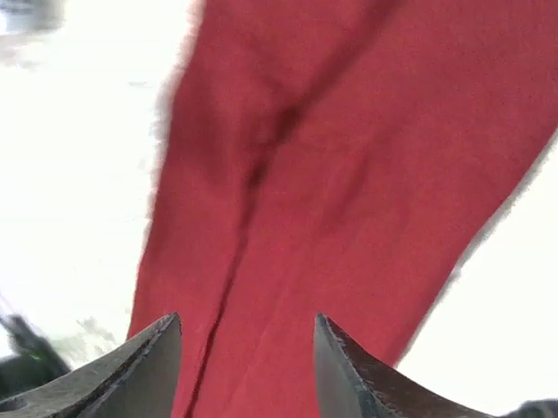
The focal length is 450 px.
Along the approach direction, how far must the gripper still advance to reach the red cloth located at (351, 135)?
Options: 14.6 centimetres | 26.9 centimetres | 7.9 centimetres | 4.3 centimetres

14.6 centimetres

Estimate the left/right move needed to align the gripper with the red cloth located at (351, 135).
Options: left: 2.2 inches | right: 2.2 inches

right: 2.2 inches

